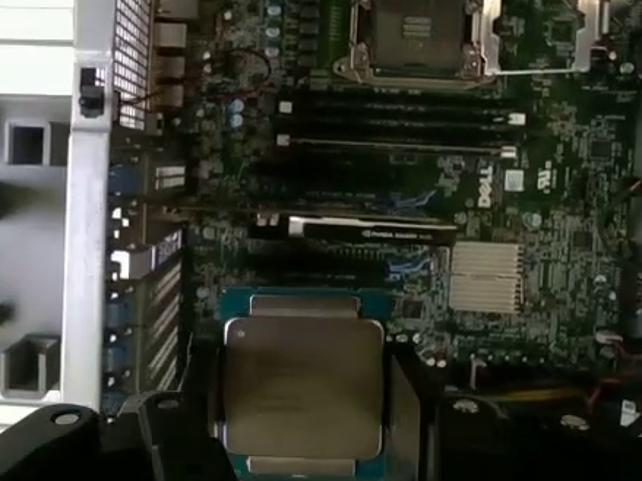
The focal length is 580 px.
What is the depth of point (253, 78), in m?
0.376
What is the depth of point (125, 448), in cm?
10.4
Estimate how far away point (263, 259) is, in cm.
38.0
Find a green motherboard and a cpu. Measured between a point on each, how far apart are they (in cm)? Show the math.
Green motherboard: at (521, 266), depth ≈ 37.1 cm
Cpu: at (300, 392), depth ≈ 15.6 cm
Gap in the image plane ≈ 15.8 cm
Depth gap = 37.1 - 15.6 = 21.5 cm
Straight-line distance = √(gap in the image plane² + depth gap²) = √(15.8² + 21.5²) = 26.7 cm
